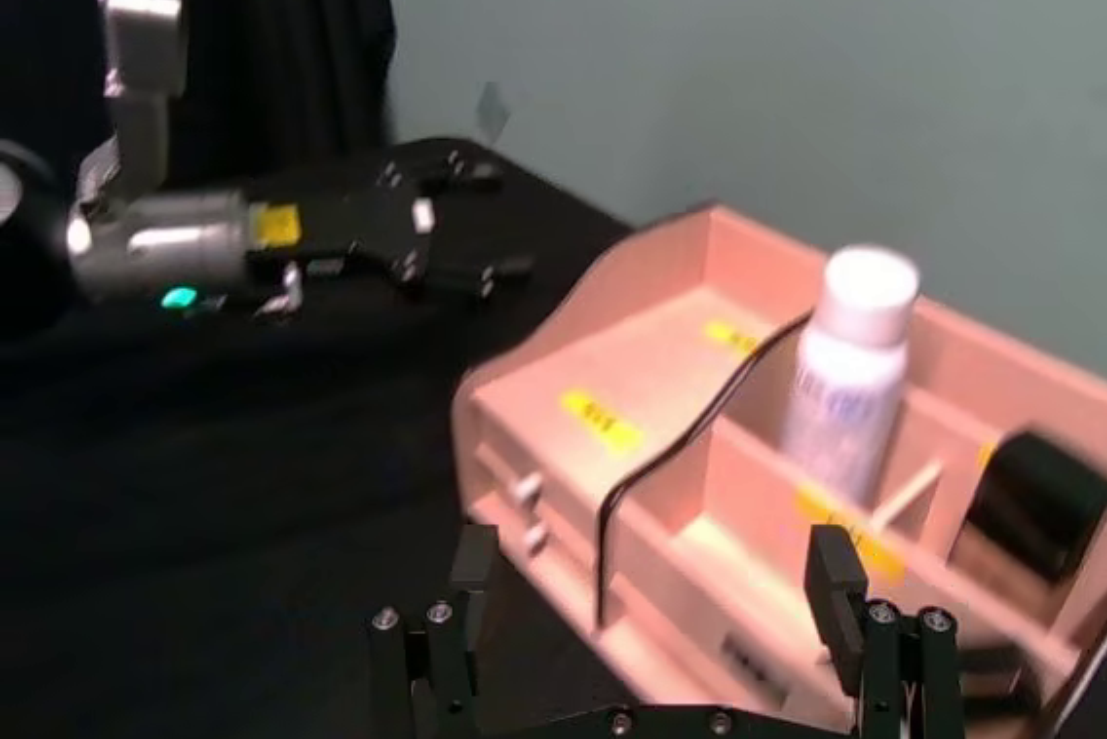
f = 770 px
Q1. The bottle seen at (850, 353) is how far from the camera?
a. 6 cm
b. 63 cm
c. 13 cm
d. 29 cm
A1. d. 29 cm

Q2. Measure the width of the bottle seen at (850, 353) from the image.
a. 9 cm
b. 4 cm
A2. b. 4 cm

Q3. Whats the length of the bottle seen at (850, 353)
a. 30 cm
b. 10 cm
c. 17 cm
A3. b. 10 cm

